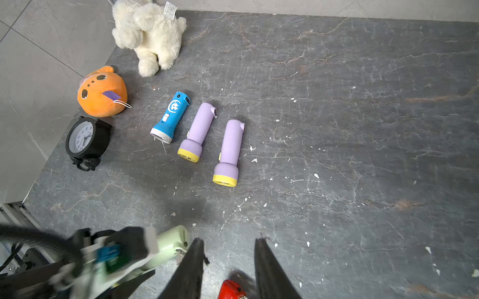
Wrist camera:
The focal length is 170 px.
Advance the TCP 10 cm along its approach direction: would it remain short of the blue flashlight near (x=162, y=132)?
Yes.
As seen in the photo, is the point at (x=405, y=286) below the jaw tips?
Yes.
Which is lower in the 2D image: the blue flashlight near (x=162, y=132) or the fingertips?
The fingertips.
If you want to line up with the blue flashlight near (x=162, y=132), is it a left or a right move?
left
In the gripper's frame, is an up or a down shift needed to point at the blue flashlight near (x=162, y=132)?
Down.
